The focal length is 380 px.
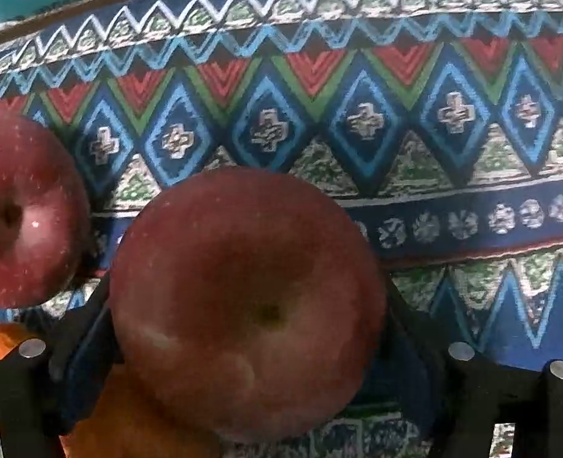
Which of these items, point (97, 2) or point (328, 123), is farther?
point (97, 2)

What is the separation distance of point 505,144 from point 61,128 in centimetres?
18.5

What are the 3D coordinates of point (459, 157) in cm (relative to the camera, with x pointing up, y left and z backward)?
(2.5, -6.7, -12.9)

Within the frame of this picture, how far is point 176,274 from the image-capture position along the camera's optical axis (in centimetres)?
7.8

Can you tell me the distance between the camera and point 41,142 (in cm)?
10.4

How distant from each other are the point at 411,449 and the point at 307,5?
174 mm

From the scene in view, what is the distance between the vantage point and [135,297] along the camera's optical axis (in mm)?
81

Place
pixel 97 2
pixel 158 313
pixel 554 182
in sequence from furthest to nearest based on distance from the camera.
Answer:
pixel 97 2
pixel 554 182
pixel 158 313

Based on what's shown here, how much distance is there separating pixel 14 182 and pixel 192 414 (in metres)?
0.085

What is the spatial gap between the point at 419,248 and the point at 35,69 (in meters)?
0.182

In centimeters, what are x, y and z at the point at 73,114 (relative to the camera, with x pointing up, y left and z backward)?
(4.8, 9.0, -14.1)

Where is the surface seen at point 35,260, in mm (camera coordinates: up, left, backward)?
(-13, 79, -105)

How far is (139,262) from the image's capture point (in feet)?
0.268

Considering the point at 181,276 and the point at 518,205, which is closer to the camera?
the point at 181,276

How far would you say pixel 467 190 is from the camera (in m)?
0.129

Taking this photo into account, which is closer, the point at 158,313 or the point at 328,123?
the point at 158,313

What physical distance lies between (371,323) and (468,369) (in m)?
0.027

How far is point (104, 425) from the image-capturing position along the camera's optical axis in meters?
0.085

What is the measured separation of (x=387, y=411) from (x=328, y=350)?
0.063 m

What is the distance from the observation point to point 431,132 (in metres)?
0.131

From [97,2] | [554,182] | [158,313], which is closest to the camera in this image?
[158,313]

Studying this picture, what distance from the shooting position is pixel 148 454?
3.33 inches

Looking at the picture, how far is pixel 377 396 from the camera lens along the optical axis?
4.89 inches
